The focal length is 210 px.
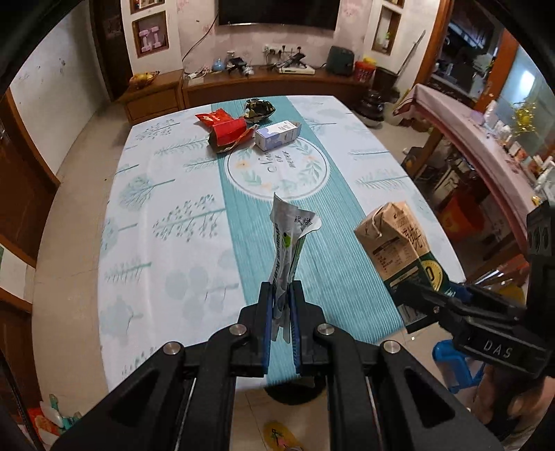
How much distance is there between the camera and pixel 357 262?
300mm

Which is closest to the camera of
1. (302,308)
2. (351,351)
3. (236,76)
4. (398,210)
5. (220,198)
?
(351,351)

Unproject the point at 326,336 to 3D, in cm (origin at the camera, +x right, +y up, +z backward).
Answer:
(1.9, -3.8, -7.2)

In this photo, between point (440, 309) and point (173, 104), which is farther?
point (173, 104)

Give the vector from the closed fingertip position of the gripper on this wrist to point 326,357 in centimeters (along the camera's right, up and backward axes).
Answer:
(1.8, -0.9, 6.5)

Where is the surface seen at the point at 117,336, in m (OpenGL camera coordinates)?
(-0.226, -0.145, -0.214)

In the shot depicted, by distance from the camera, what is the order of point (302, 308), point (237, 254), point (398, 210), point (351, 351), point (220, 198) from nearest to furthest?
point (351, 351) → point (302, 308) → point (398, 210) → point (237, 254) → point (220, 198)

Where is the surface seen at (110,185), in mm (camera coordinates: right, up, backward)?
(-1206, 359, -1178)

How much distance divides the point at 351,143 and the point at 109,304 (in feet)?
1.888

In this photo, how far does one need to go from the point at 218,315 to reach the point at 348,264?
0.640 feet

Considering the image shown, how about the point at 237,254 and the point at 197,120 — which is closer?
the point at 237,254

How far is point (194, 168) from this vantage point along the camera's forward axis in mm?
374

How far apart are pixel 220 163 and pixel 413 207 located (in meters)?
0.395

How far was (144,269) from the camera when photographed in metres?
0.270

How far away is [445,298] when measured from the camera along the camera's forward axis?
0.101 meters

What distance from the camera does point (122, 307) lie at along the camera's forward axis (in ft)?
0.779

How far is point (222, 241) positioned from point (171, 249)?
8.0 cm

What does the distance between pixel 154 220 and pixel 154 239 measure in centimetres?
3.6

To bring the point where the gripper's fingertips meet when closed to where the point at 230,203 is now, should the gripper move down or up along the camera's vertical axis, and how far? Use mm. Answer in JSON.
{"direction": "up", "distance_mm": 85}

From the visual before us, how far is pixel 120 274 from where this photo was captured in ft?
0.855

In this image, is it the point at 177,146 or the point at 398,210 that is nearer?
the point at 398,210

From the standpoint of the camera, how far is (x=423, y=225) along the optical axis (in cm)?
34.6

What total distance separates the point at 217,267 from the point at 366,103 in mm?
2018

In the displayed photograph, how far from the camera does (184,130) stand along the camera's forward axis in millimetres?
438

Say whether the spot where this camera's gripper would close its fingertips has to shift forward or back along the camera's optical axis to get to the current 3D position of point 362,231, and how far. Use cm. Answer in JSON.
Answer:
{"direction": "forward", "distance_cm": 4.5}

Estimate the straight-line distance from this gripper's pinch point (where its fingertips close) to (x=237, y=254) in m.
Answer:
0.173

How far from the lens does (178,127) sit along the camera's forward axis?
1.462 ft
